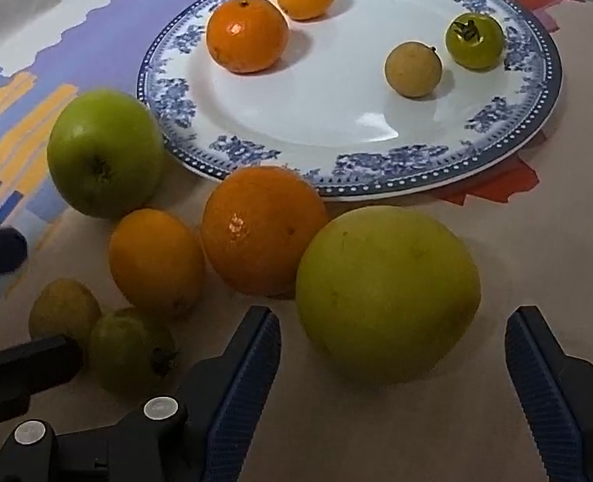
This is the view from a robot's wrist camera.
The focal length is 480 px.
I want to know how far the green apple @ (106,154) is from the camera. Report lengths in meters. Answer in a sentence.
In camera coordinates, the green apple @ (106,154) has a depth of 0.161 m.
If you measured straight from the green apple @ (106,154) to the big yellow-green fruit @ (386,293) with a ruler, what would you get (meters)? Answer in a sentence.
Between the green apple @ (106,154) and the big yellow-green fruit @ (386,293), the distance is 0.112 m.
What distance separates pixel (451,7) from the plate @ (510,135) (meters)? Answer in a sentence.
A straight line from pixel (451,7) to the plate @ (510,135) would be 0.125 m long.
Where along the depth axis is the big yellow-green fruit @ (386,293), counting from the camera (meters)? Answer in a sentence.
The z-distance from the camera to the big yellow-green fruit @ (386,293) is 0.109 m.
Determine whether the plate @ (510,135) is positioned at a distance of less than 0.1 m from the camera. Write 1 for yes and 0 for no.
0
